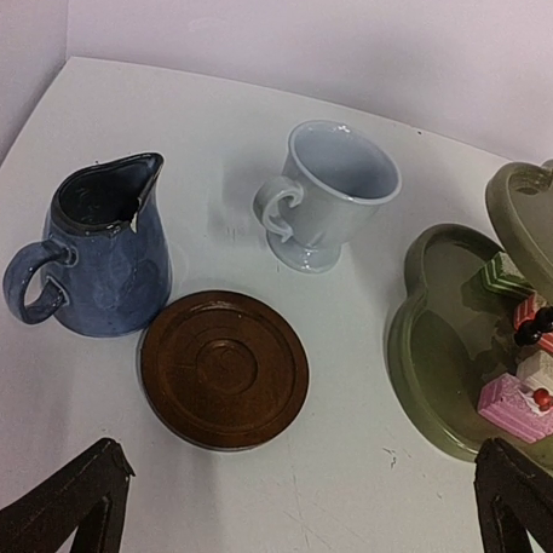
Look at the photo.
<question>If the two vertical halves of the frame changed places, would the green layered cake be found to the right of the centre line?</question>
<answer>No</answer>
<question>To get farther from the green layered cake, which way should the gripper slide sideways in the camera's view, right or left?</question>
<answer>Left</answer>
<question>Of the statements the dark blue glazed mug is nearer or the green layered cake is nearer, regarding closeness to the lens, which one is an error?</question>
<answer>The green layered cake is nearer</answer>
